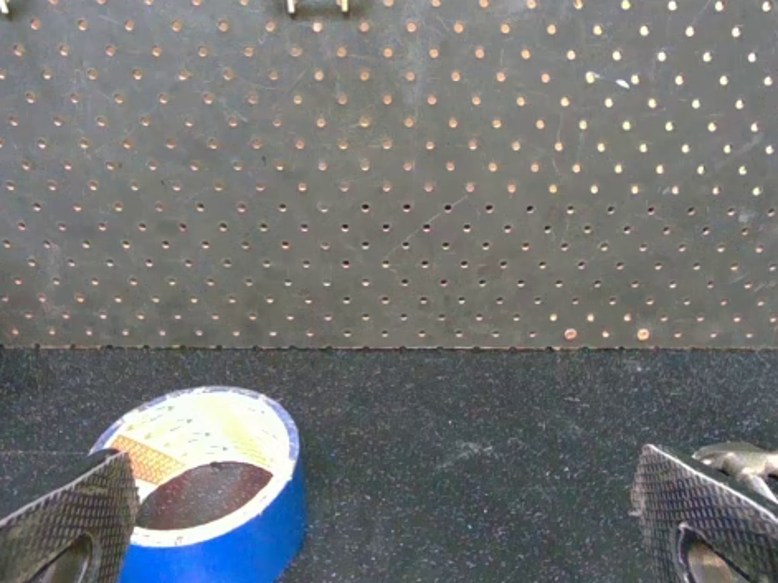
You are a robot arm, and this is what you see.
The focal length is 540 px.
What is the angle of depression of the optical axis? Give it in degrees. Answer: 31
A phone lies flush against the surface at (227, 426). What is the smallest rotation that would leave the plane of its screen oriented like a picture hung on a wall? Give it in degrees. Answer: 3
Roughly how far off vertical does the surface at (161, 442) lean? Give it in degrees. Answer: 3
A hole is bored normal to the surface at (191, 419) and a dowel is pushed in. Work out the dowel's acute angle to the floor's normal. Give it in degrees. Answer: 88
